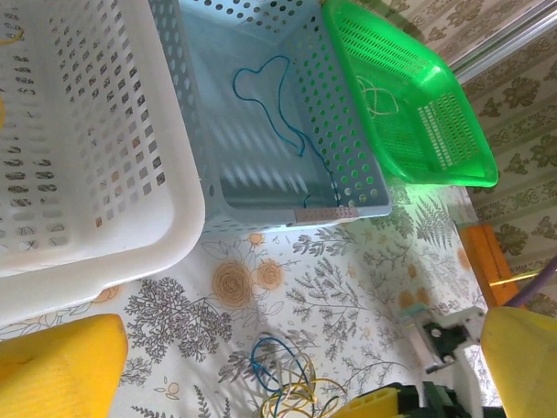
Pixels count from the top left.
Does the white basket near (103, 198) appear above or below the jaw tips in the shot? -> Above
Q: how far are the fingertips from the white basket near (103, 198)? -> 19.8 centimeters
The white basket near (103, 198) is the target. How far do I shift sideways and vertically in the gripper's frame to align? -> Left 13.2 centimeters; down 3.2 centimeters
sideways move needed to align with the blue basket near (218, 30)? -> Left 9.6 centimeters
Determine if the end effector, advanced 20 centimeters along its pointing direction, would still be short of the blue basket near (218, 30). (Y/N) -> Y
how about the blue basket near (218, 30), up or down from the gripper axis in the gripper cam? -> Up
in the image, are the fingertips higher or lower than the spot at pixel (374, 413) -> Higher
